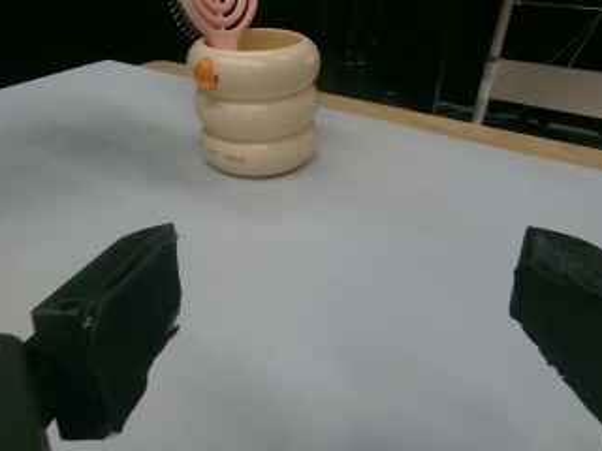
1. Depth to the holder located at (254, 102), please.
29.8 cm
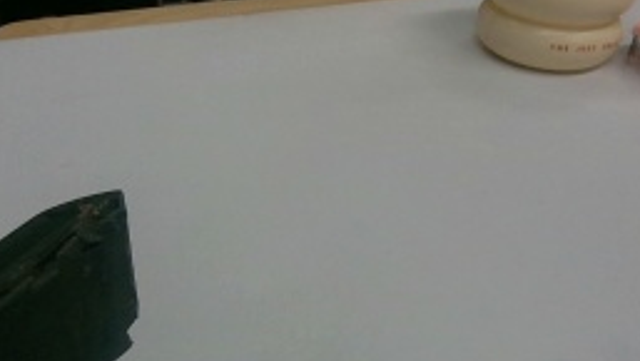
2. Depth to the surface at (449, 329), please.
19.8 cm
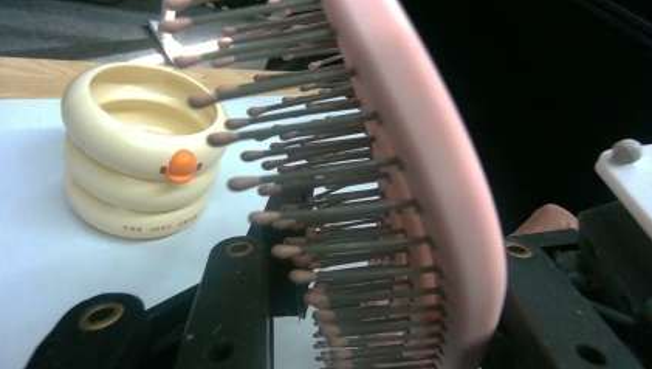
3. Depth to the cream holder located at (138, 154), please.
19.7 cm
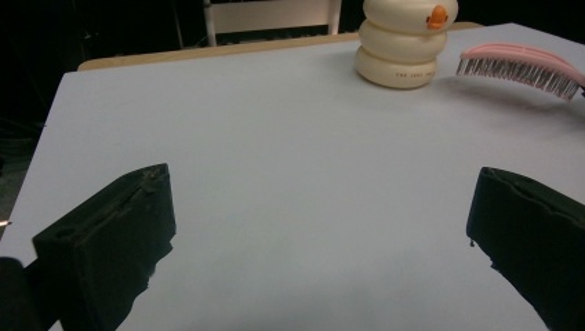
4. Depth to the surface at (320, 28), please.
191.5 cm
